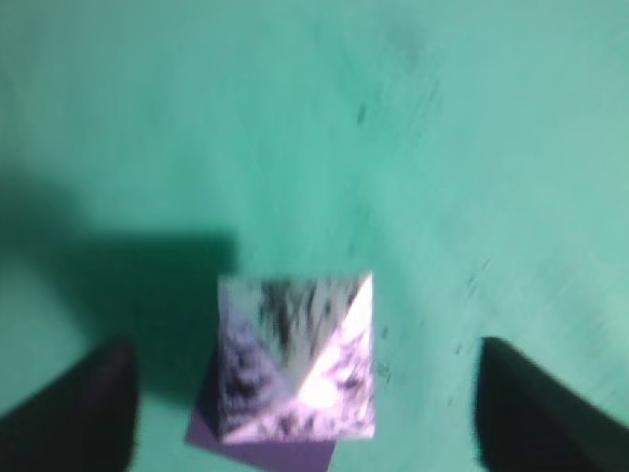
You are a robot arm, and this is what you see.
The camera sees point <615, 217> at a depth of 27.7 centimetres.
Seen from the camera, point <615, 44> lies at a depth of 27.7 centimetres.
For point <497, 395> versus point <284, 173>, the deeper object is point <284, 173>.
In camera coordinates, point <59, 339> has a depth of 26.3 centimetres.
Looking through the camera, point <161, 362> is about 26.4 centimetres away.
From point <284, 173> to point <615, 217> it is 17.2 centimetres.
The z-distance from the camera to point <25, 70> is 26.2 centimetres.
